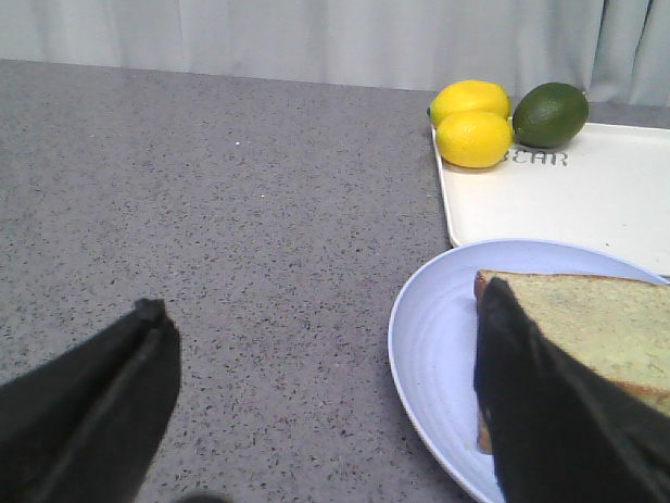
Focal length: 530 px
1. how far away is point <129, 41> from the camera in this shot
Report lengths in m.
0.670 meters.
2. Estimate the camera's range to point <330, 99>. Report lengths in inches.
25.8 inches.
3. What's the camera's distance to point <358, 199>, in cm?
48.5 centimeters.
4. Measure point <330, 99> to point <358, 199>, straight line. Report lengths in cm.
22.4 centimeters.
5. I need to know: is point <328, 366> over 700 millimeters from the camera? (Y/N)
N.
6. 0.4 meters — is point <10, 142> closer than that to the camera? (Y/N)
N.
